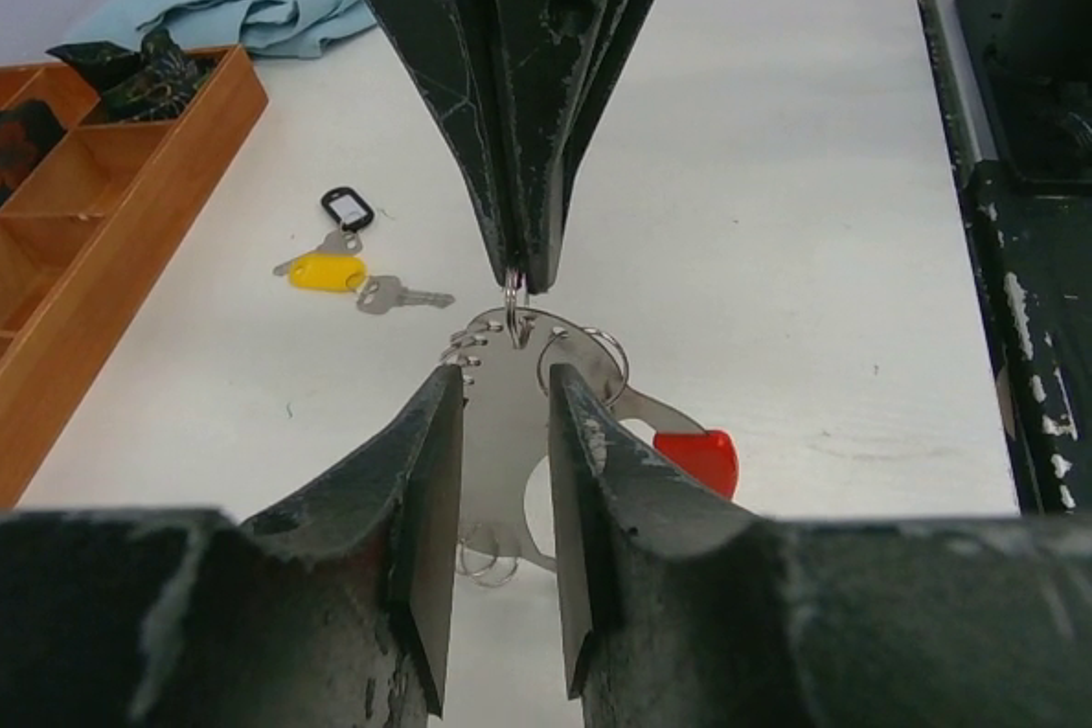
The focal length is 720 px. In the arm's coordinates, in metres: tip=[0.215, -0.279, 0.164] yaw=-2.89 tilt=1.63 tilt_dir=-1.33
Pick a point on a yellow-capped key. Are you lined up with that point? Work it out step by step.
Yellow-capped key: at (326, 273)
Going straight down, the gripper lands at: (603, 617)
Offset right in the image: about -0.135 m
Offset up in the image: about 0.191 m
Image right, in the arm's axes = (cos(yaw), sin(yaw)) = (cos(-2.89), sin(-2.89)) = (-0.969, -0.249)
Image up, in the arm's axes = (-sin(yaw), cos(yaw)) = (0.249, -0.969)
Move = offset right * image right + offset up * image up = -0.135 * (-0.969, -0.249) + 0.191 * (0.249, -0.969) = (0.178, -0.151) m
Target = tip + move = (0.215, -0.279) + (0.178, -0.151) = (0.393, -0.430) m
Length of the move = sqrt(0.178^2 + (-0.151)^2) = 0.233 m
Lined up (within 0.02 m)? 0.233 >= 0.02, so no
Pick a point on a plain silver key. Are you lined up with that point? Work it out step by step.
Plain silver key: at (383, 295)
Going straight down, the gripper lands at: (603, 617)
Offset right in the image: about -0.101 m
Offset up in the image: about 0.170 m
Image right, in the arm's axes = (cos(yaw), sin(yaw)) = (cos(-2.89), sin(-2.89)) = (-0.969, -0.249)
Image up, in the arm's axes = (-sin(yaw), cos(yaw)) = (0.249, -0.969)
Move = offset right * image right + offset up * image up = -0.101 * (-0.969, -0.249) + 0.170 * (0.249, -0.969) = (0.140, -0.140) m
Target = tip + move = (0.215, -0.279) + (0.140, -0.140) = (0.355, -0.419) m
Length of the move = sqrt(0.140^2 + (-0.140)^2) = 0.198 m
Lined up (within 0.02 m)? 0.198 >= 0.02, so no
